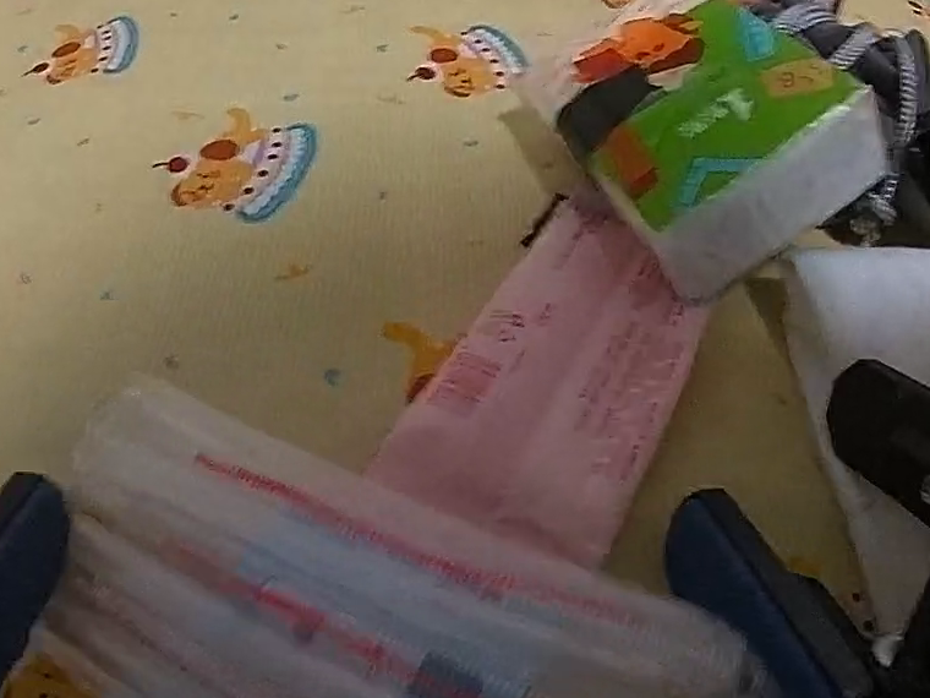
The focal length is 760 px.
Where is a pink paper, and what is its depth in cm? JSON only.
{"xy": [536, 431], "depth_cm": 11.7}
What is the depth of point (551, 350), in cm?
12.7
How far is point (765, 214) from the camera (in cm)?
12.4
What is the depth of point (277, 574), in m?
0.09
